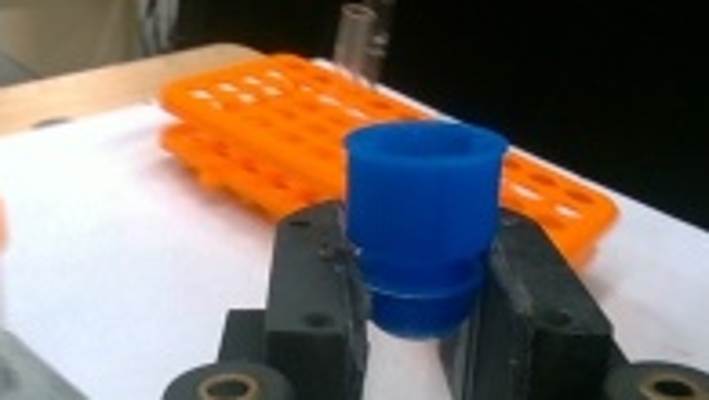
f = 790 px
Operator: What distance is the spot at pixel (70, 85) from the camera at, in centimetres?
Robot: 59.3 cm
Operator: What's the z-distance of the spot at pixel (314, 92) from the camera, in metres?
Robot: 0.490 m
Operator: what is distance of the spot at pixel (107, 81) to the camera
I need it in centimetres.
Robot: 61.1 cm
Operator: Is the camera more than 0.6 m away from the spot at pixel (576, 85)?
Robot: yes
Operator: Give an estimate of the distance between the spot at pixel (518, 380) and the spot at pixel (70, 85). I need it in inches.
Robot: 22.5 in
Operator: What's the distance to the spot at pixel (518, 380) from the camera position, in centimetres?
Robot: 8.1 cm
